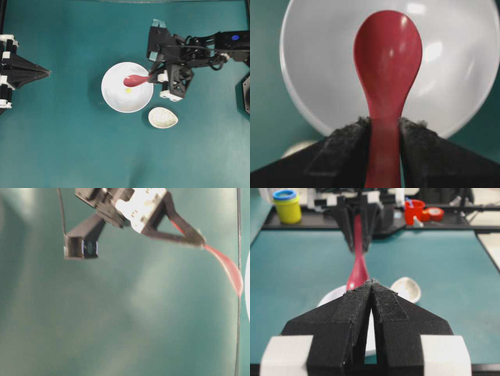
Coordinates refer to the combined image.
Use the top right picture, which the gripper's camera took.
The photo places the spoon at (387, 59) at a depth of 18 cm.
The photo places the bowl at (462, 41) at a depth of 29 cm.
The photo places the surface at (351, 63) at a depth of 32 cm.
The photo places the surface at (289, 30) at a depth of 28 cm.
The photo places the surface at (380, 144) at a depth of 16 cm.
